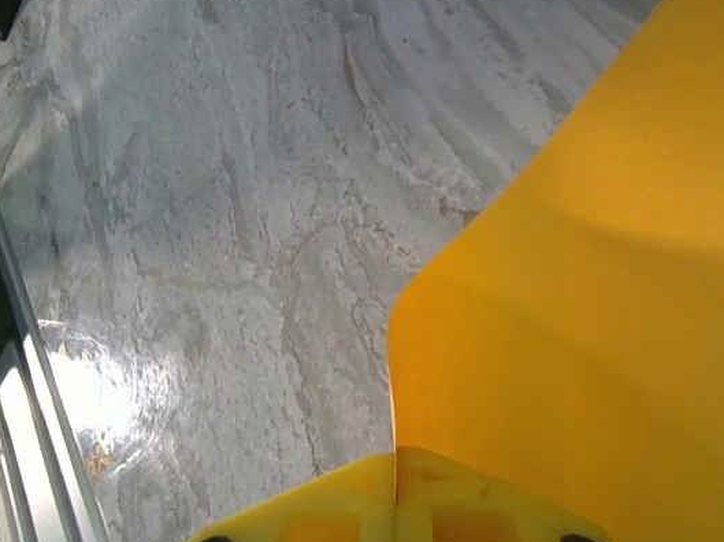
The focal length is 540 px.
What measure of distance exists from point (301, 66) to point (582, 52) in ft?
0.303

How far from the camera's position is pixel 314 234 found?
0.518ft

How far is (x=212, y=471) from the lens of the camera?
0.167 metres

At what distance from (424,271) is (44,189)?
0.245 meters

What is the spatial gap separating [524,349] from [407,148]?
0.063 meters

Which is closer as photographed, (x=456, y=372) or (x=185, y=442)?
(x=456, y=372)

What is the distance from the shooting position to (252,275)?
0.564ft

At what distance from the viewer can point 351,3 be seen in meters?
0.166

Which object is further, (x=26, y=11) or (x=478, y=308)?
(x=26, y=11)

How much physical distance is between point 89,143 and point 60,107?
0.050 meters

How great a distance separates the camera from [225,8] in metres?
0.211

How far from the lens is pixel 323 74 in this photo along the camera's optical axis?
168 mm

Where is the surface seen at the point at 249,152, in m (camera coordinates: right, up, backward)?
(-0.038, 0.040, -0.184)

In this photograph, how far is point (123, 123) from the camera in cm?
24.6

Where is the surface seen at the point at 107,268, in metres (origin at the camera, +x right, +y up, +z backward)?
(-0.107, 0.001, -0.231)

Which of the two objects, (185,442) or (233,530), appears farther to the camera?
(185,442)

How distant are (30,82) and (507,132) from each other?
323mm

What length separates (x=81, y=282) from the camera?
0.244 metres

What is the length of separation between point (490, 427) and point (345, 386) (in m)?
0.045

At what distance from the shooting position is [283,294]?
0.161 metres

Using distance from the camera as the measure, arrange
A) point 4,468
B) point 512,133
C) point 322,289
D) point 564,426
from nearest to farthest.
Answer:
point 564,426, point 512,133, point 322,289, point 4,468

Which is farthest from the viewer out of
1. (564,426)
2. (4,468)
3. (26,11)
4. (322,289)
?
(26,11)

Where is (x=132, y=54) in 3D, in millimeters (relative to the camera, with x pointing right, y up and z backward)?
(-107, 101, -254)
